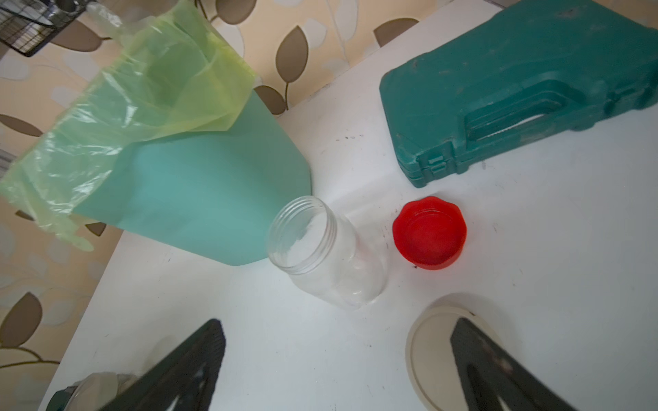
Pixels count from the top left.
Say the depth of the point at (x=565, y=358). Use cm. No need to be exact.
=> I'd say 17 cm.
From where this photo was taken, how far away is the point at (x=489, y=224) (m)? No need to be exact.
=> 0.24 m from the camera.
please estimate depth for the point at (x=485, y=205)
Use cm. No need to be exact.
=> 26 cm from the camera.
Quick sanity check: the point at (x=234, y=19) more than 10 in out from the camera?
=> yes
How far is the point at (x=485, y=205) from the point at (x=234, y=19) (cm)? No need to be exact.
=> Estimated: 57 cm.
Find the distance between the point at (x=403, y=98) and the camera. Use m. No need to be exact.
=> Around 0.32 m.
